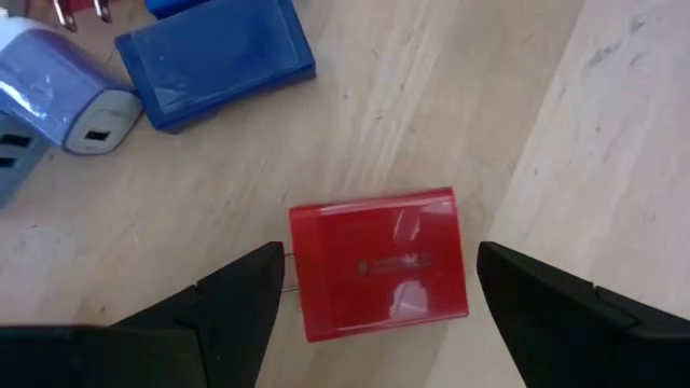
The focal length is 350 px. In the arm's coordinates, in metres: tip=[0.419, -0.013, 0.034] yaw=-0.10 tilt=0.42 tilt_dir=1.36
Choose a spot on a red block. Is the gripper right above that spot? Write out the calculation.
Red block: at (377, 264)
Going straight down, the gripper lands at: (380, 255)
Offset right in the image: about -0.001 m
Offset up in the image: about -0.003 m
Image right, in the arm's axes = (cos(yaw), sin(yaw)) = (cos(-0.10), sin(-0.10)) = (0.995, -0.100)
Image up, in the arm's axes = (-sin(yaw), cos(yaw)) = (0.100, 0.995)
Move = offset right * image right + offset up * image up = -0.001 * (0.995, -0.100) + (-0.003) * (0.100, 0.995) = (-0.001, -0.003) m
Goal = tip + move = (0.419, -0.013) + (-0.001, -0.003) = (0.418, -0.016) m
Length of the move = sqrt((-0.001)^2 + (-0.003)^2) = 0.003 m
Lined up (within 0.02 m)? 0.003 < 0.02, so yes
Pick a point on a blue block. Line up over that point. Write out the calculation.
Blue block: at (217, 58)
Going straight down, the gripper lands at: (380, 255)
Offset right in the image: about -0.053 m
Offset up in the image: about 0.063 m
Image right, in the arm's axes = (cos(yaw), sin(yaw)) = (cos(-0.10), sin(-0.10)) = (0.995, -0.100)
Image up, in the arm's axes = (-sin(yaw), cos(yaw)) = (0.100, 0.995)
Move = offset right * image right + offset up * image up = -0.053 * (0.995, -0.100) + 0.063 * (0.100, 0.995) = (-0.046, 0.068) m
Goal = tip + move = (0.419, -0.013) + (-0.046, 0.068) = (0.373, 0.055) m
Length of the move = sqrt((-0.046)^2 + 0.068^2) = 0.082 m
Lined up before moving (within 0.02 m)? 0.082 >= 0.02, so no
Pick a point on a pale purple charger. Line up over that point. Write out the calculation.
Pale purple charger: at (65, 91)
Going straight down, the gripper lands at: (380, 255)
Offset right in the image: about -0.093 m
Offset up in the image: about 0.048 m
Image right, in the arm's axes = (cos(yaw), sin(yaw)) = (cos(-0.10), sin(-0.10)) = (0.995, -0.100)
Image up, in the arm's axes = (-sin(yaw), cos(yaw)) = (0.100, 0.995)
Move = offset right * image right + offset up * image up = -0.093 * (0.995, -0.100) + 0.048 * (0.100, 0.995) = (-0.088, 0.057) m
Goal = tip + move = (0.419, -0.013) + (-0.088, 0.057) = (0.331, 0.044) m
Length of the move = sqrt((-0.088)^2 + 0.057^2) = 0.105 m
Lined up before moving (within 0.02 m)? 0.105 >= 0.02, so no
